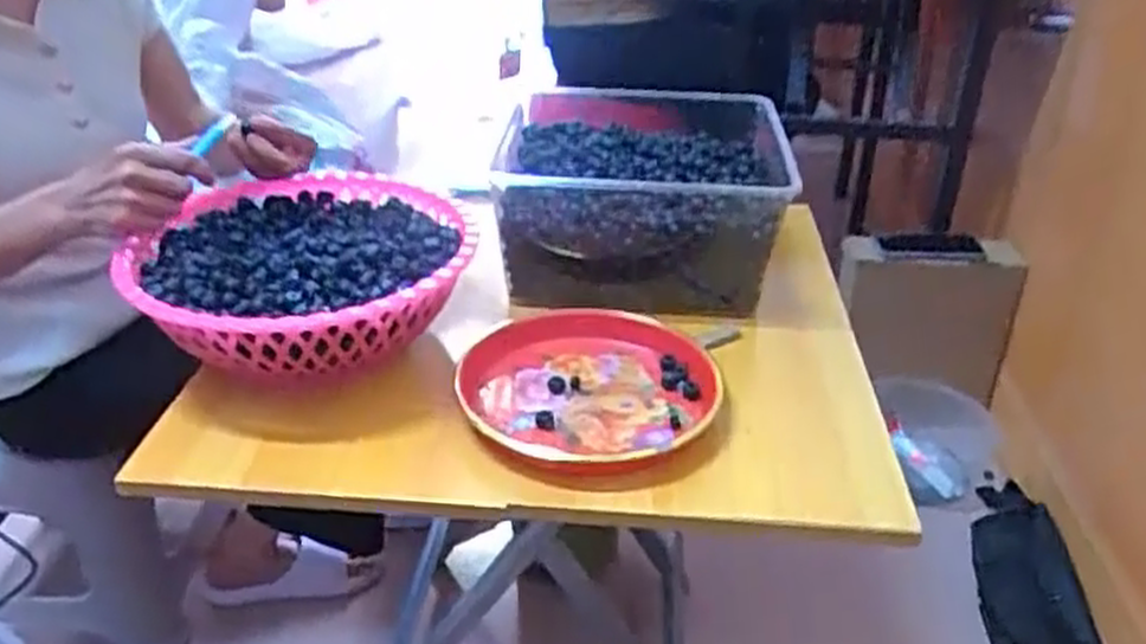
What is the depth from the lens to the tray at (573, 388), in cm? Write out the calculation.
Opposite edges: (453, 388), (722, 380)
Real span parallel to the image plane: about 23.0 cm
Span in pixels = sqrt((722 - 453)^2 + (388 - 380)^2) = 269 px
Focal length: about 930 px
Depth = focal length * real span / span in pixels = 930 * 23.0 / 269 = 79.5 cm
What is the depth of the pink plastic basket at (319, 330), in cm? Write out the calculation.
Opposite edges: (112, 285), (478, 236)
Real span parallel to the image plane: about 33.3 cm
Span in pixels = sqrt((478 - 112)^2 + (285 - 236)^2) = 369 px
Depth = focal length * real span / span in pixels = 930 * 33.3 / 369 = 83.9 cm
